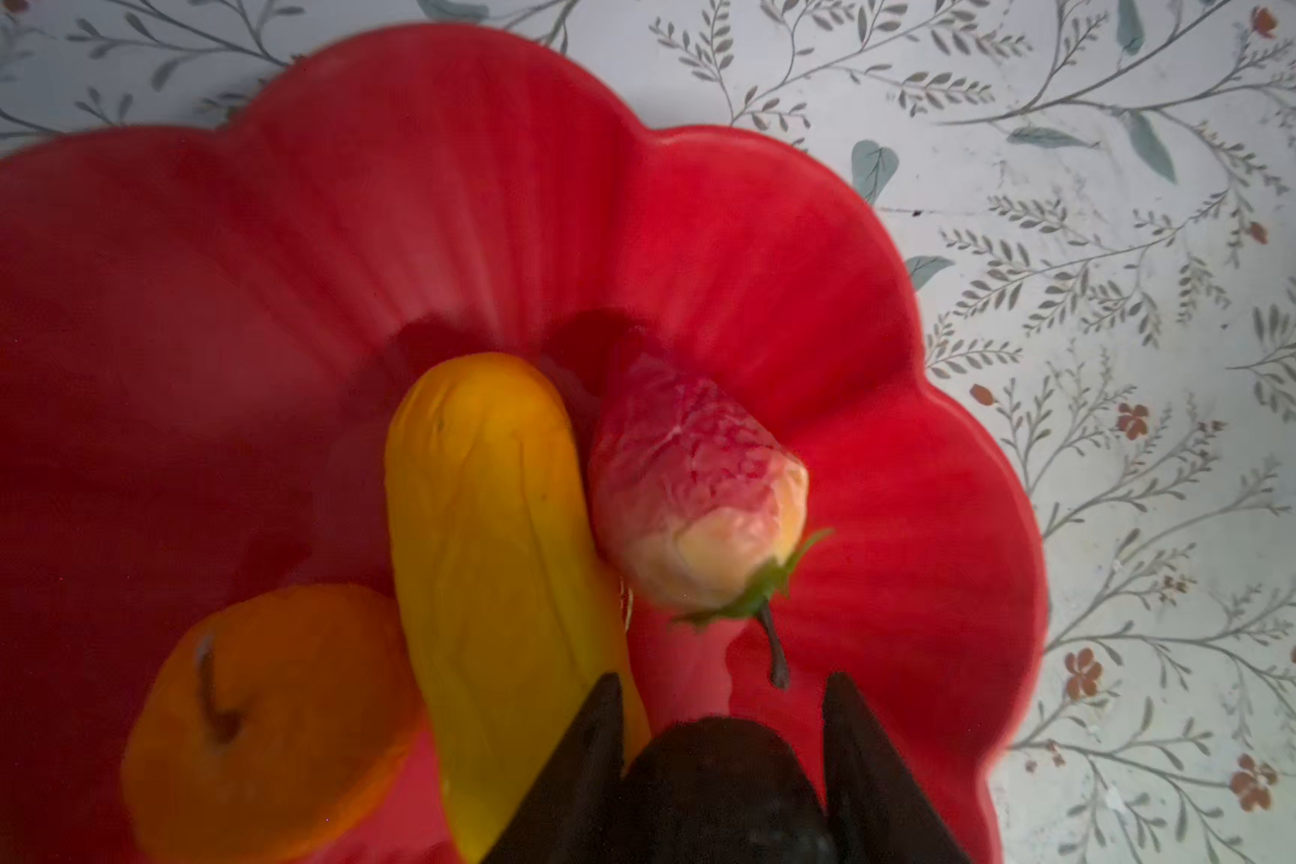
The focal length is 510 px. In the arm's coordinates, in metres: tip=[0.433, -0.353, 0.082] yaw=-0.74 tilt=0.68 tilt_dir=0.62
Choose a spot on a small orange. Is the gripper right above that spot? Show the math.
Small orange: at (265, 727)
Where the gripper would land: (720, 697)
Error right in the image ~ -0.086 m
Error up in the image ~ -0.005 m
Image right, in the arm's axes = (cos(yaw), sin(yaw)) = (cos(-0.74), sin(-0.74)) = (0.738, -0.674)
Image up, in the arm's axes = (-sin(yaw), cos(yaw)) = (0.674, 0.738)
Move = error right * image right + error up * image up = -0.086 * (0.738, -0.674) + (-0.005) * (0.674, 0.738) = (-0.067, 0.054) m
New position = tip + move = (0.433, -0.353) + (-0.067, 0.054) = (0.366, -0.299) m
Distance to move = sqrt((-0.067)**2 + 0.054**2) = 0.086 m
Lined up (within 0.02 m)? 0.086 >= 0.02, so no
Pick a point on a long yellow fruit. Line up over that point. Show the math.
Long yellow fruit: at (492, 547)
Where the gripper would land: (720, 697)
Error right in the image ~ -0.043 m
Error up in the image ~ 0.027 m
Image right, in the arm's axes = (cos(yaw), sin(yaw)) = (cos(-0.74), sin(-0.74)) = (0.738, -0.674)
Image up, in the arm's axes = (-sin(yaw), cos(yaw)) = (0.674, 0.738)
Move = error right * image right + error up * image up = -0.043 * (0.738, -0.674) + 0.027 * (0.674, 0.738) = (-0.014, 0.049) m
New position = tip + move = (0.433, -0.353) + (-0.014, 0.049) = (0.419, -0.304) m
Distance to move = sqrt((-0.014)**2 + 0.049**2) = 0.051 m
Lined up already (within 0.02 m)? 0.051 >= 0.02, so no
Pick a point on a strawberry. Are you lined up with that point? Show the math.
Strawberry: at (695, 486)
Where the gripper would land: (720, 697)
Error right in the image ~ -0.005 m
Error up in the image ~ 0.037 m
Image right, in the arm's axes = (cos(yaw), sin(yaw)) = (cos(-0.74), sin(-0.74)) = (0.738, -0.674)
Image up, in the arm's axes = (-sin(yaw), cos(yaw)) = (0.674, 0.738)
Move = error right * image right + error up * image up = -0.005 * (0.738, -0.674) + 0.037 * (0.674, 0.738) = (0.021, 0.031) m
New position = tip + move = (0.433, -0.353) + (0.021, 0.031) = (0.454, -0.322) m
Distance to move = sqrt(0.021**2 + 0.031**2) = 0.037 m
Lined up (within 0.02 m)? 0.037 >= 0.02, so no
